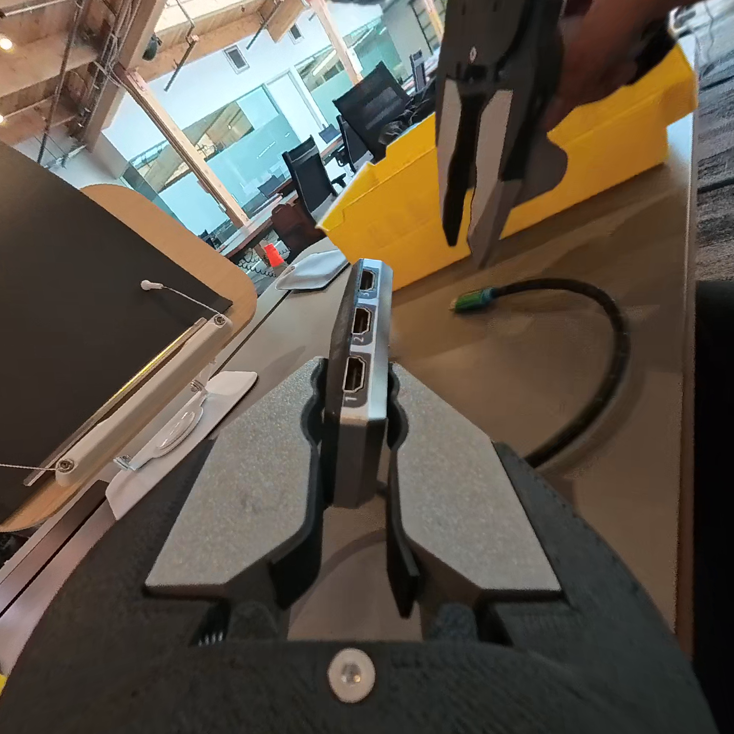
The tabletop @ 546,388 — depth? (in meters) 0.214
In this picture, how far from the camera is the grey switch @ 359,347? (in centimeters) 12.1
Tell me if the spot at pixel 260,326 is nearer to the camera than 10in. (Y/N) N
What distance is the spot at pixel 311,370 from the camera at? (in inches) 4.9
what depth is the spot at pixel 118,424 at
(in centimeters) 34.0
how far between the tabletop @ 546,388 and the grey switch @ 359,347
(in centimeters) 13.6
